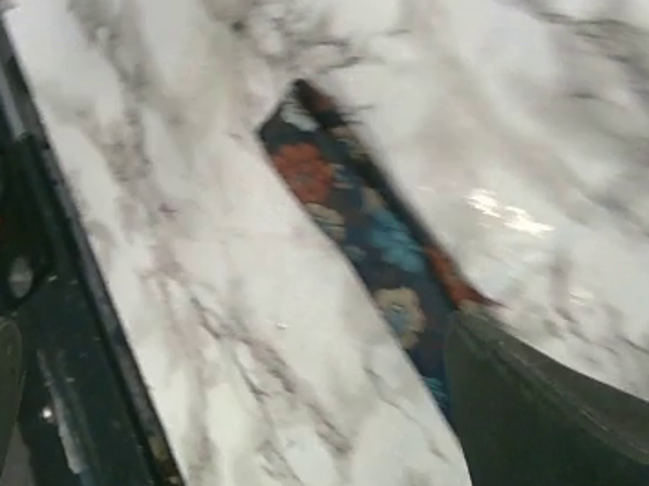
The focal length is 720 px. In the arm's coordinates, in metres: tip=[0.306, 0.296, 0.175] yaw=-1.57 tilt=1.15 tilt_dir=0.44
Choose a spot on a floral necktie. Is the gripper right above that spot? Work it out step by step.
Floral necktie: pixel (412, 278)
Where the gripper would land: (542, 315)
Offset right in the image: about -0.048 m
Offset up in the image: about 0.015 m
Image right, in the arm's axes = (cos(yaw), sin(yaw)) = (cos(-1.57), sin(-1.57)) = (0.001, -1.000)
Image up, in the arm's axes = (-sin(yaw), cos(yaw)) = (1.000, 0.001)
Move = offset right * image right + offset up * image up = -0.048 * (0.001, -1.000) + 0.015 * (1.000, 0.001) = (0.015, 0.048) m
New position = tip + move = (0.306, 0.296) + (0.015, 0.048) = (0.321, 0.344) m
Length of the move = sqrt(0.015^2 + 0.048^2) = 0.050 m
Lined up (within 0.02 m)? 0.050 >= 0.02, so no
